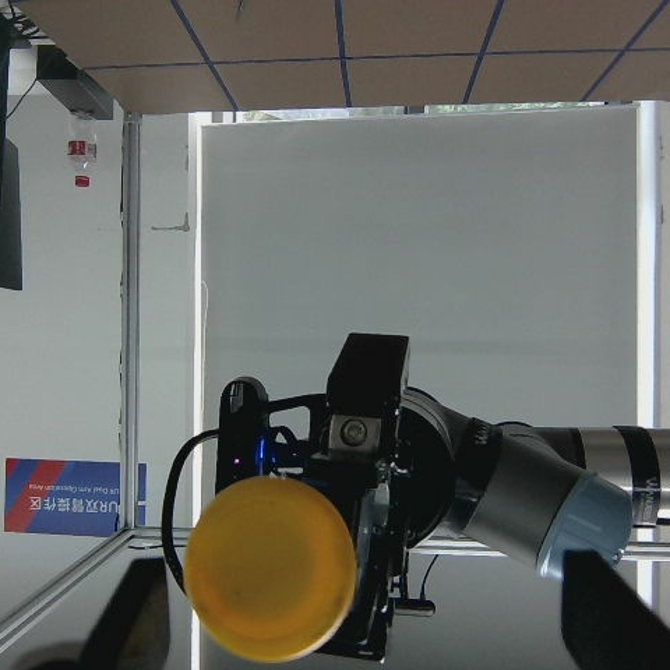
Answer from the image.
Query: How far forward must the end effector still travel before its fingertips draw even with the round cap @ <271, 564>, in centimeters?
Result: 1.5 centimetres
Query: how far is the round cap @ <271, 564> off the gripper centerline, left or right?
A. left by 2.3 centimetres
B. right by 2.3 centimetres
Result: A. left by 2.3 centimetres
